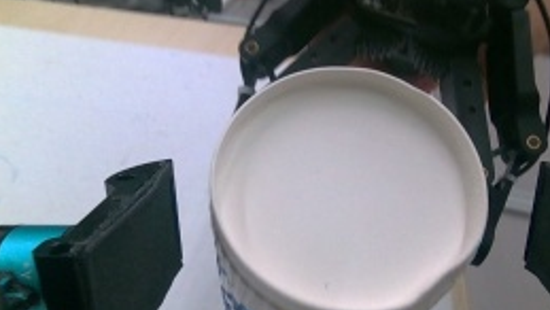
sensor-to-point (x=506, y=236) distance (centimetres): 110
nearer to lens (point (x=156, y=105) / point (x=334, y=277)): point (x=334, y=277)
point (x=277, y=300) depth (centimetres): 8
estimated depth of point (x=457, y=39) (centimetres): 17
